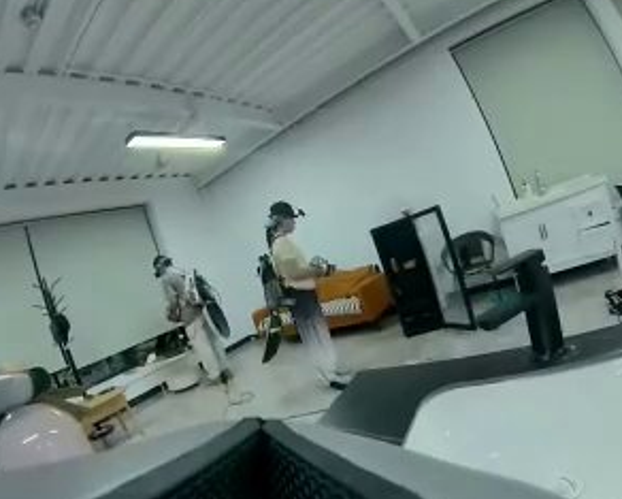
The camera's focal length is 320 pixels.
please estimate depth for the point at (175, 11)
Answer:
175.3 centimeters
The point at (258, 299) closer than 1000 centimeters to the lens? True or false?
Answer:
true
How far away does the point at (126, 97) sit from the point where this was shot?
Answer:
218.0 centimeters
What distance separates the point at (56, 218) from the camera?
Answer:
324.0 centimeters
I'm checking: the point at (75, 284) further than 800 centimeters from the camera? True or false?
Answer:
false
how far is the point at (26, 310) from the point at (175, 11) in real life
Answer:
339.0 centimeters
